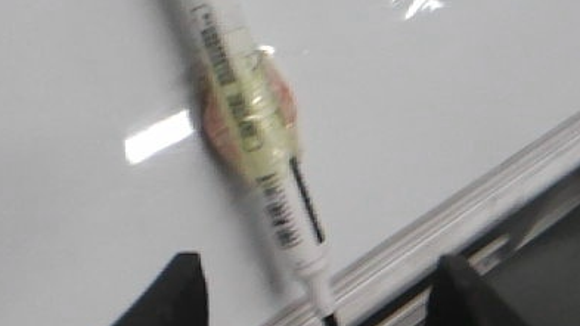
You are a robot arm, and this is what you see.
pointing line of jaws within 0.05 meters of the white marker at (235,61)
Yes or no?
Yes
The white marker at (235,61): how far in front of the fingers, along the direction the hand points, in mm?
111
